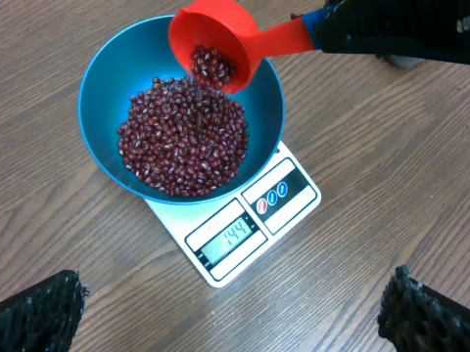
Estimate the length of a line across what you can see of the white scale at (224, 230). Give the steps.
Actual span ≈ 15.1 cm
Edge pixels: (180, 247), (296, 160)
Apparent span = √((296 − 180)² + (247 − 160)²) = 145 px
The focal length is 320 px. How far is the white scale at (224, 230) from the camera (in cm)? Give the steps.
Distance from the camera = focal length × actual span / apparent span = 320 × 15.1 / 145 = 33.3 cm
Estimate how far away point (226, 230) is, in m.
0.322
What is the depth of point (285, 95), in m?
0.387
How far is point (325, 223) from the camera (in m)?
0.355
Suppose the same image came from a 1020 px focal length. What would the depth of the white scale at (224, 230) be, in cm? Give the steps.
Distance from the camera = focal length × actual span / apparent span = 1020 × 15.1 / 145 = 106.2 cm
